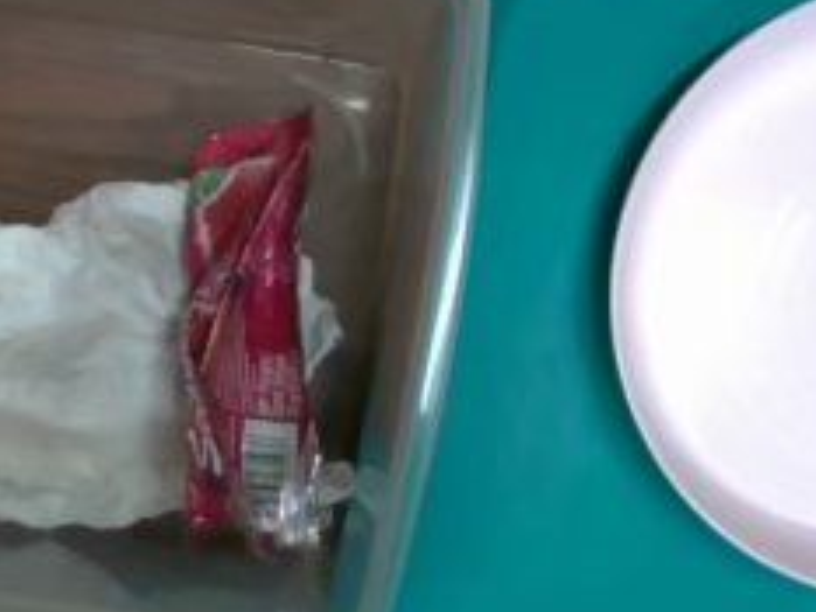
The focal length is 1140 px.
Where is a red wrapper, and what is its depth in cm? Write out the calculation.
Position in the image: (253, 445)
Edges: (250, 127), (250, 540)
Apparent size = 540 - 127 = 413 px
Actual size ≈ 12.6 cm
Distance from the camera = focal length * actual size / apparent size = 1140 * 12.6 / 413 = 34.8 cm
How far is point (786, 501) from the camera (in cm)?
35.9
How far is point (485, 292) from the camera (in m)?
0.37
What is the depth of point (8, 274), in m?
0.34
